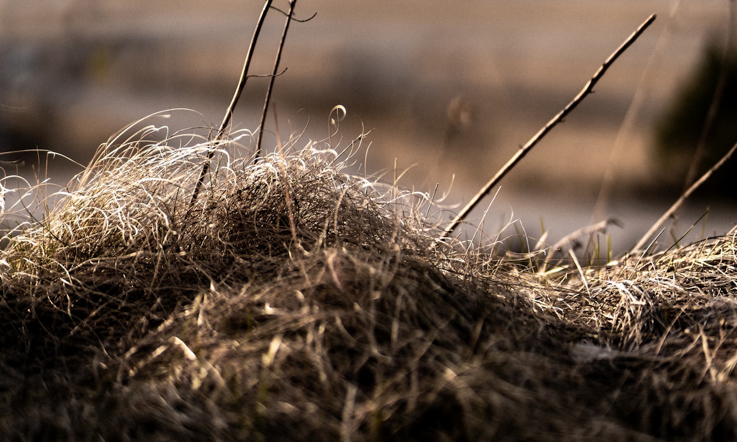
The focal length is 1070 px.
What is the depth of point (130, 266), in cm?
84.5
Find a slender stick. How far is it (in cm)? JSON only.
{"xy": [544, 129], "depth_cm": 98.2}
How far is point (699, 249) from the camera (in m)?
0.928
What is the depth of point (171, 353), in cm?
74.3
